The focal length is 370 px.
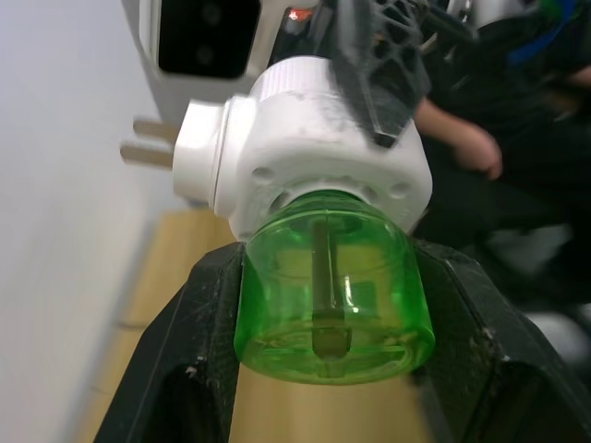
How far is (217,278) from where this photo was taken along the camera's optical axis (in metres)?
0.074

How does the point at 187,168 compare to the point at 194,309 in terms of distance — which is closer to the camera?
the point at 194,309

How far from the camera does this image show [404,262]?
0.251ft

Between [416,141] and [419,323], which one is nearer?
[419,323]

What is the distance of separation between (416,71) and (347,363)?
0.072 meters

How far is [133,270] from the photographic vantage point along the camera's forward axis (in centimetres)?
44.4

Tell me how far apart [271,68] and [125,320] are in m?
0.380

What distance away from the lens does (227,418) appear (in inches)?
2.69

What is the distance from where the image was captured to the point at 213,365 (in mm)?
61

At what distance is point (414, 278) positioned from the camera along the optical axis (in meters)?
0.075

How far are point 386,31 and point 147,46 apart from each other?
99mm

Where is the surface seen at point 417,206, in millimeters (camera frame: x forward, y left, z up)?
(99, -34, 4)

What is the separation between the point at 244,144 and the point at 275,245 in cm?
3.1

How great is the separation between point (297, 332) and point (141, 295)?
1.372 ft

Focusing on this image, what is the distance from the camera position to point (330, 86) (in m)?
0.094

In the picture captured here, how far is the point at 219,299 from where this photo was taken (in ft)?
0.227

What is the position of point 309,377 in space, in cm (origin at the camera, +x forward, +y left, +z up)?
(8.0, -0.3, -3.5)

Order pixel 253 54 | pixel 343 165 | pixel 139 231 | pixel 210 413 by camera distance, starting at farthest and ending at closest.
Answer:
pixel 139 231
pixel 253 54
pixel 343 165
pixel 210 413

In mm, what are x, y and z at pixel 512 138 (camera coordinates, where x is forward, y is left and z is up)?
(882, -533, 200)

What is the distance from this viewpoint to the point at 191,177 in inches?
3.77

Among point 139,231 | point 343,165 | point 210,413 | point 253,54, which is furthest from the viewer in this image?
point 139,231

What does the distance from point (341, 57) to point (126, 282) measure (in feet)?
1.332

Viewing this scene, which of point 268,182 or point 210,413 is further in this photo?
point 268,182
